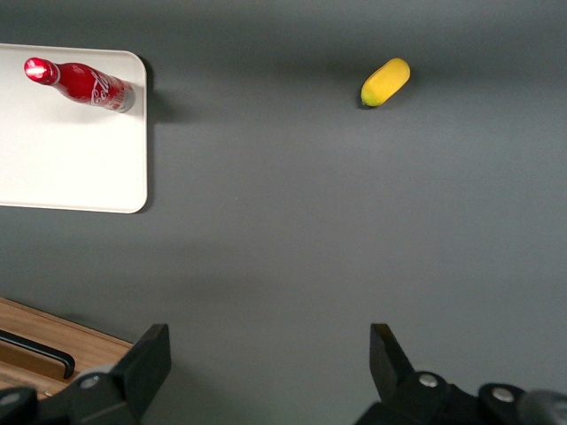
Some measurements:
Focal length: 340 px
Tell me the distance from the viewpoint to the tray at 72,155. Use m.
0.582 m
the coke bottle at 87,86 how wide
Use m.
0.049 m
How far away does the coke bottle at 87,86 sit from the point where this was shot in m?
0.449 m
